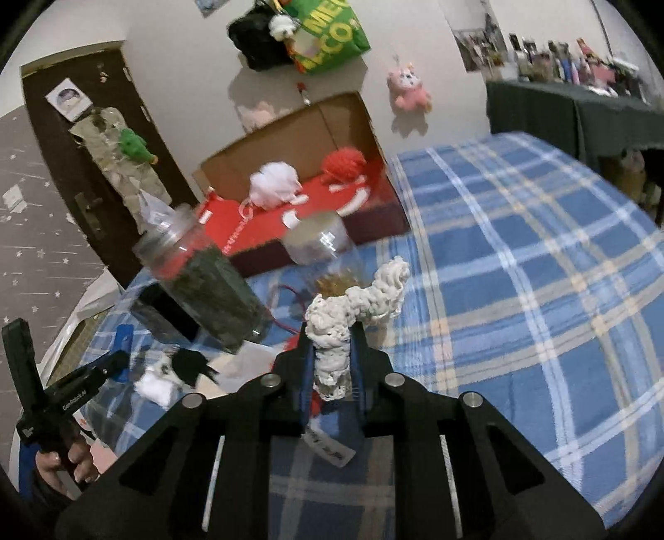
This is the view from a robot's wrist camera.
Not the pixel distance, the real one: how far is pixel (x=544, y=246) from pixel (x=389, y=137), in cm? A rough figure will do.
About 119 cm.
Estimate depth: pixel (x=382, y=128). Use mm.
About 1134 mm.
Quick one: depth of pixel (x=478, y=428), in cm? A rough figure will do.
About 5 cm.
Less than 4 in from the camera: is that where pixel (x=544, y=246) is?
No.
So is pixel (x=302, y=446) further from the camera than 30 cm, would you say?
No.
